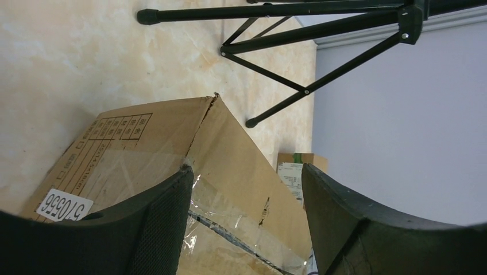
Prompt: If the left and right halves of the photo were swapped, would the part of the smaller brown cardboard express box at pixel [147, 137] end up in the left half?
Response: No

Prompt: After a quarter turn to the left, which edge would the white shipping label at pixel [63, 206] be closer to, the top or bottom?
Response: Bottom

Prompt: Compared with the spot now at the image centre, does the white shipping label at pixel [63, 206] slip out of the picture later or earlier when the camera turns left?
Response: Later

